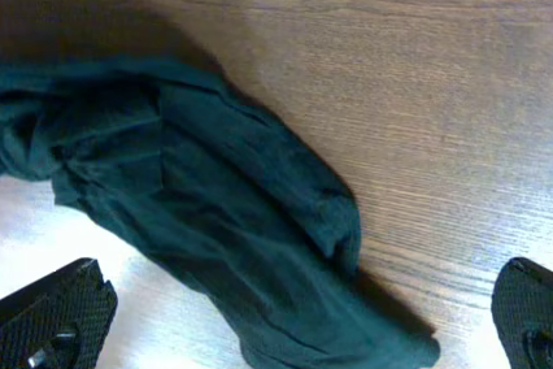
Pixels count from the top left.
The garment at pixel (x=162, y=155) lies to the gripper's left.
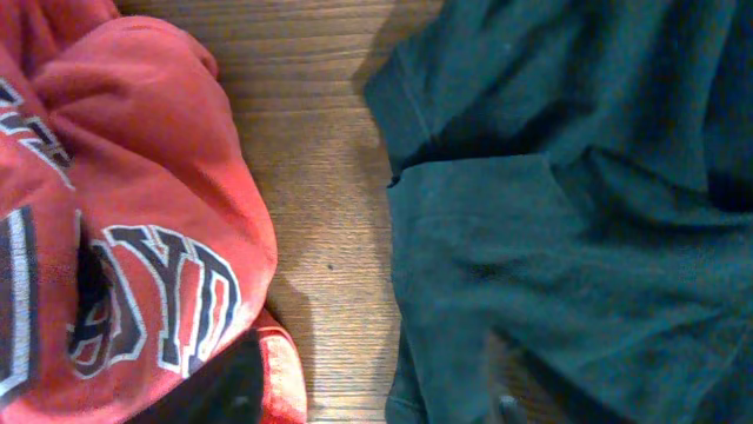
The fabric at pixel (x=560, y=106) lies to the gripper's right.
